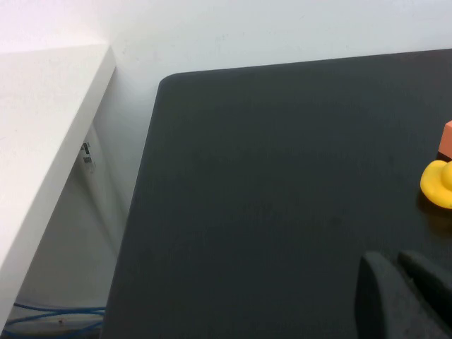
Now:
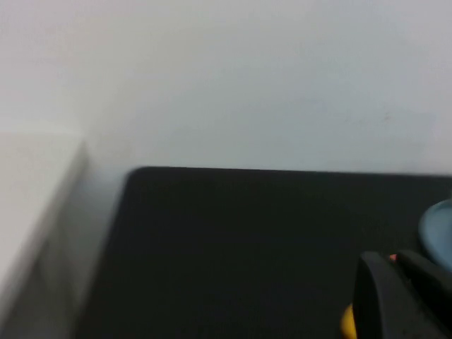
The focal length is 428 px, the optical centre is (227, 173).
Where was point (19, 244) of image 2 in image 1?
[56, 140]
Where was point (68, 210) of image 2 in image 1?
[108, 130]
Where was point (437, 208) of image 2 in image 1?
out of view
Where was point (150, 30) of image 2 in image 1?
out of view
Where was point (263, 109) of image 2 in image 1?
out of view
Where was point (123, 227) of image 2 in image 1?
[160, 123]
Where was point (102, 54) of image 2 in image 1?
out of view
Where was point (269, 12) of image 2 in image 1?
out of view
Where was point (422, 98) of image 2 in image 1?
out of view
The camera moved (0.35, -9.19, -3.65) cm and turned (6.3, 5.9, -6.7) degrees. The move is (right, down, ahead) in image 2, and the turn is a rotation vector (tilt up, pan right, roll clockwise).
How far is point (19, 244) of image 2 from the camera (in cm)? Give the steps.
In image 1: (56, 140)
Lens distortion: small
Corrected for the turn = (56, 140) rotated by (-6.3, -5.9, 6.7) degrees = (6, 163)
Parallax in y = 163 − 244 = -81 px
Pixels from centre = 163 − 173 = -10 px
Depth = (focal length × move down − pixels from centre × move ahead) / parallax = (428 × (-9.19) − (-10) × (-3.65)) / (-81) = (-3933.32 − 36.5) / (-81) = -3969.82 / (-81) = 49.0 cm
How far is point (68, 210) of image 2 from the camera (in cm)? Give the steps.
In image 1: (108, 130)
Lens distortion: small
Corrected for the turn = (108, 130) rotated by (-6.3, -5.9, 6.7) degrees = (63, 160)
Parallax in y = 160 − 210 = -50 px
Pixels from centre = 160 − 173 = -13 px
Depth = (focal length × move down − pixels from centre × move ahead) / parallax = (428 × (-9.19) − (-13) × (-3.65)) / (-50) = (-3933.32 − 47.45) / (-50) = -3980.77 / (-50) = 79.6 cm
